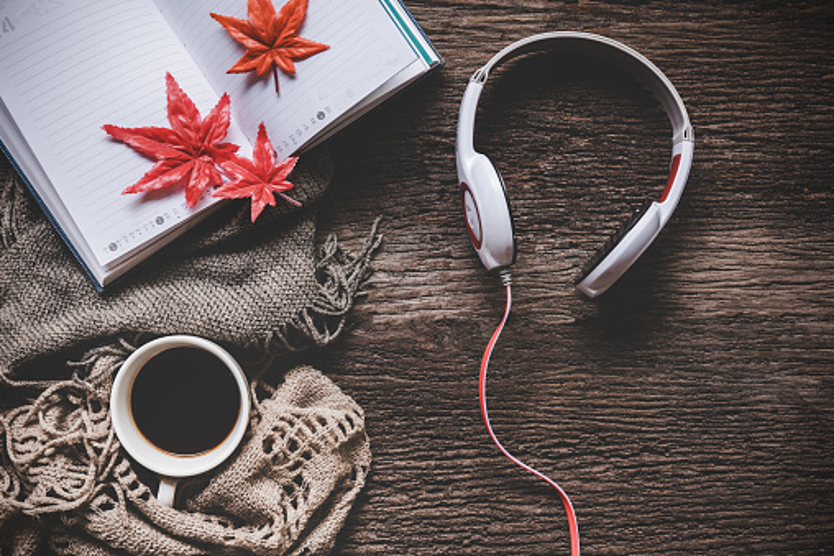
From the camera, how far is the red accent on headphone near (468, 228)? Report lengths in centimeters. It's roughly 45.6 cm from the lens.
Distance of the red maple leaf near (181, 146) from the lens? Report lengths in centimeters. The red maple leaf near (181, 146) sits about 43.6 cm away.
How far away does the white headphones near (494, 192) sit from the point where this was shot? Report lengths in centimeters. Somewhere near 41.5 cm.
Tell me the distance between the red accent on headphone near (468, 228) and the black coffee near (184, 401). Report lengths in centimeters. Somewhere around 22.2 cm.
